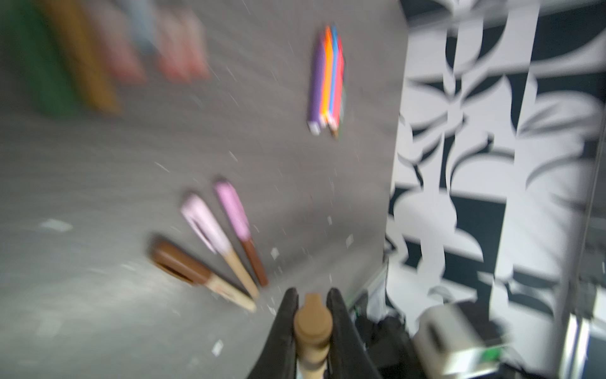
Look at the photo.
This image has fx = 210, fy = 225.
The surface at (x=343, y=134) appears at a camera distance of 39 centimeters.
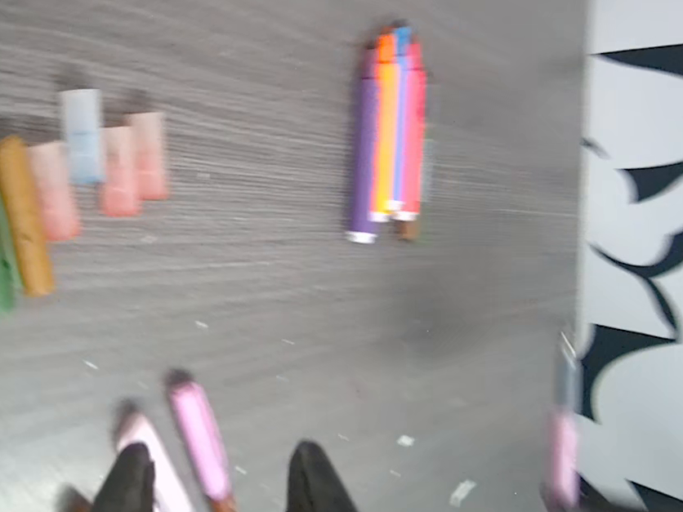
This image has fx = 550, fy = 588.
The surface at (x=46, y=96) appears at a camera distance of 20 centimeters.
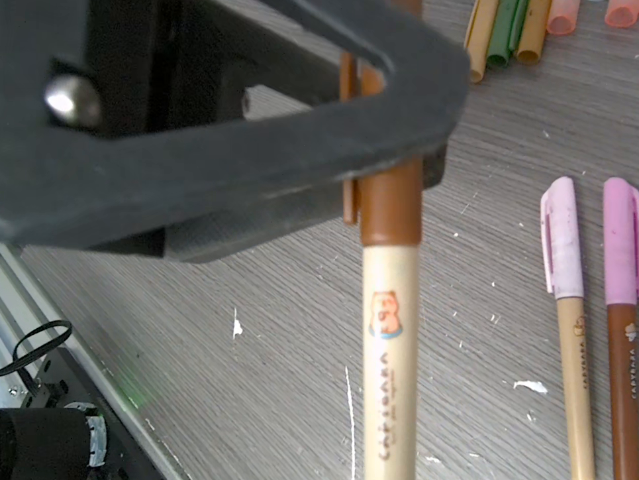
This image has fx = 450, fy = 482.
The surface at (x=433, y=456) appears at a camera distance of 22 centimeters.
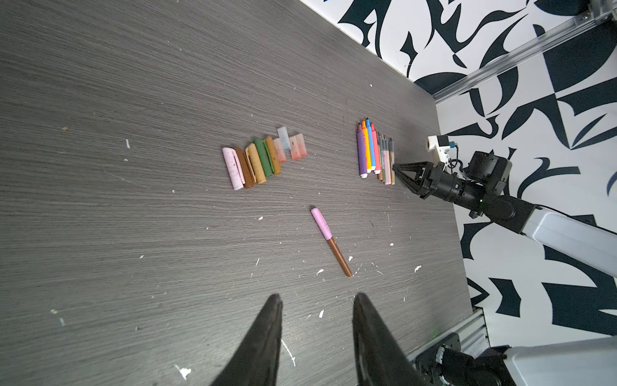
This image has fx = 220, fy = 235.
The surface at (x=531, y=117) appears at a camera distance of 66 centimeters.
